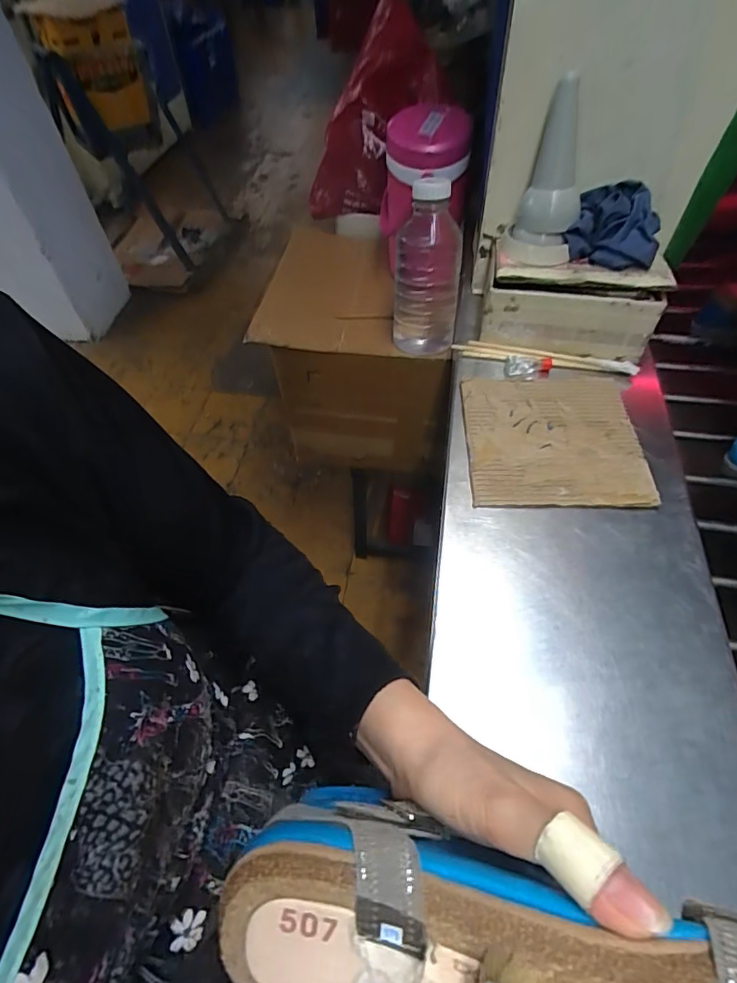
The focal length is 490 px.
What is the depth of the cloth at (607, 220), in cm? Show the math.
Edge pixels: (565, 232), (658, 232)
Actual span ~ 10.4 cm
Apparent span = 658 - 565 = 93 px
Depth = focal length * actual span / apparent span = 490 * 10.4 / 93 = 54.8 cm
